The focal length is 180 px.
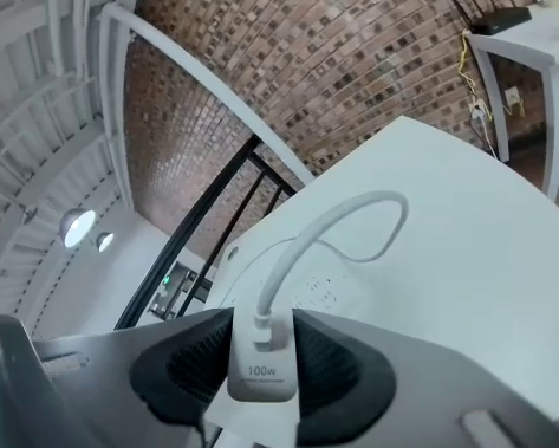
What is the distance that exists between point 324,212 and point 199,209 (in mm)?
719

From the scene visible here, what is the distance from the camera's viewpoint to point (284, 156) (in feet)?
3.826

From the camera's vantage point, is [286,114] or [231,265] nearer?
[231,265]

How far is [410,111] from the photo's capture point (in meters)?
0.753

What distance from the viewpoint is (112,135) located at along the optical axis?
1655mm

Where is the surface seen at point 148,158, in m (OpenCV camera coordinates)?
(-1.815, -0.915, 2.027)

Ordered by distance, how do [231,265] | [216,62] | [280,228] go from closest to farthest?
[280,228] < [231,265] < [216,62]

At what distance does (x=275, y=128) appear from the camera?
116.3 cm

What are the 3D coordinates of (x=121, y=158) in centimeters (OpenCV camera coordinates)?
(-259.4, -108.5, 220.3)

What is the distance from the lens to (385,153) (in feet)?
1.186

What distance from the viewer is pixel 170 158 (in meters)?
1.863

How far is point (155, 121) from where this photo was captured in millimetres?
1423

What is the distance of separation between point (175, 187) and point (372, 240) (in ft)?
9.063

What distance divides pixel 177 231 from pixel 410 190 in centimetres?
90.8

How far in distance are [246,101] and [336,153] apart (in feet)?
2.333

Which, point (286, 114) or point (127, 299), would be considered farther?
point (127, 299)

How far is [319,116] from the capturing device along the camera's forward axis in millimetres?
993
